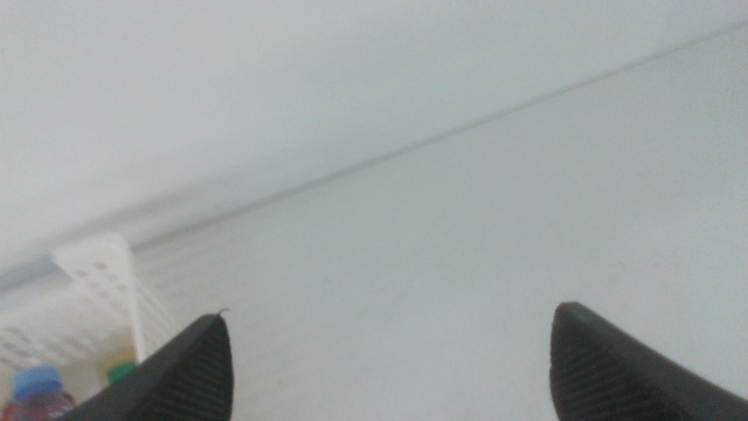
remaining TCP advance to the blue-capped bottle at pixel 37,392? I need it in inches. 8.5 inches forward.
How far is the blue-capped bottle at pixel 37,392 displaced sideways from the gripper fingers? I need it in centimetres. Probably 25.0 centimetres to the left.
